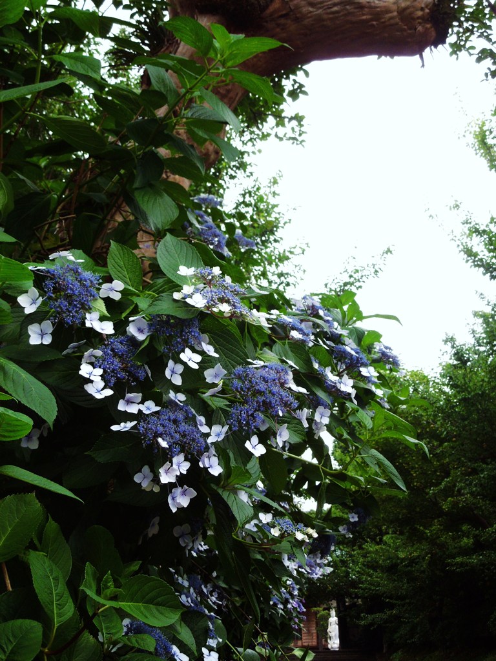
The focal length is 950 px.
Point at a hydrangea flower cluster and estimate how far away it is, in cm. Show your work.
Position in the image: (214, 293)
Opposite edges: (180, 272), (249, 311)
Apparent span = √((249 - 180)² + (311 - 272)²) = 79 px
Actual span ≈ 11.7 cm
Depth = focal length · actual span / apparent span = 950 · 11.7 / 79 = 140.7 cm
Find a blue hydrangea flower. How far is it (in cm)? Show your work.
Position in the image: (172, 430)
Opposite edges: (139, 420), (204, 439)
Apparent span = √((204 - 139)² + (439 - 420)²) = 68 px
Actual span ≈ 9.7 cm
Depth = focal length · actual span / apparent span = 950 · 9.7 / 68 = 135.5 cm
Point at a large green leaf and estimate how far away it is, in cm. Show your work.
Position in the image: (141, 598)
Opposite edges: (84, 581), (182, 610)
Apparent span = √((182 - 84)² + (610 - 581)²) = 102 px
Actual span ≈ 13.6 cm
Depth = focal length · actual span / apparent span = 950 · 13.6 / 102 = 126.7 cm
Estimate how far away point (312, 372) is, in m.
1.632
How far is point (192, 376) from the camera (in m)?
1.381
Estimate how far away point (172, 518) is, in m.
1.581
